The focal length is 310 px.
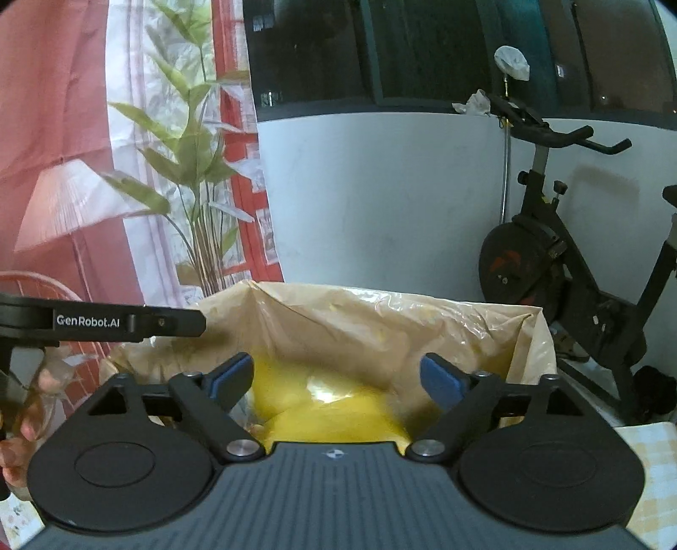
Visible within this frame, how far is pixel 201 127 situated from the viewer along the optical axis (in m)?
0.567

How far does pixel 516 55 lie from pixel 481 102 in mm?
334

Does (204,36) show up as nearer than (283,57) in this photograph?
Yes

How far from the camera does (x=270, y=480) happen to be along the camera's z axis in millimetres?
46

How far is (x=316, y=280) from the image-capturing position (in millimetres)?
1177

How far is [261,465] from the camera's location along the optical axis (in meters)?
0.050

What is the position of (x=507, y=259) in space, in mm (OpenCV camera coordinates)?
(690, -75, 1128)

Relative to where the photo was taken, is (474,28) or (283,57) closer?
(283,57)

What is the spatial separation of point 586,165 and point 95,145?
1.484m

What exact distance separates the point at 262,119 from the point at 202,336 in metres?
0.906

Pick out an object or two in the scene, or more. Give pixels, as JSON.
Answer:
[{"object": "bag", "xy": [330, 406]}]

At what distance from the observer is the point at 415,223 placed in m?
1.240

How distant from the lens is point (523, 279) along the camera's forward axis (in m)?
1.048

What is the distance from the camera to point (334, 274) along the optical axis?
3.916ft

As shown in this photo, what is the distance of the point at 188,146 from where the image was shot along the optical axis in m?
0.553

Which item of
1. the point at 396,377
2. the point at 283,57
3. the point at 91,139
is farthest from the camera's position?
the point at 283,57

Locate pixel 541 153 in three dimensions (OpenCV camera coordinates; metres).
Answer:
(0.711, -0.433, 0.856)

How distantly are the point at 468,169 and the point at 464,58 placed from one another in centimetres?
61.8
